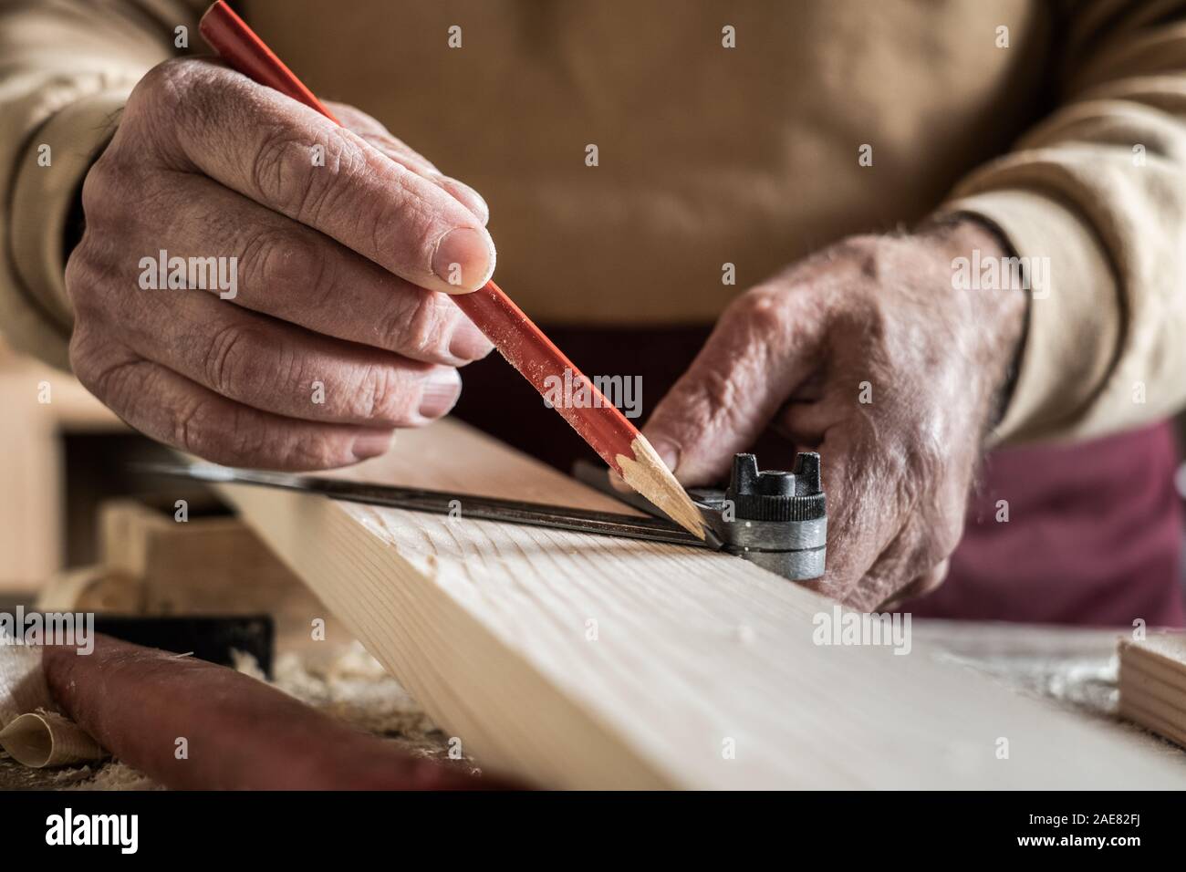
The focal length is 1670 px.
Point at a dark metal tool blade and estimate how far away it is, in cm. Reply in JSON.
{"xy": [438, 501], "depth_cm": 42.3}
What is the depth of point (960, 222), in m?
0.485
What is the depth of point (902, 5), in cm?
59.6
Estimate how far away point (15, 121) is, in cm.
48.3
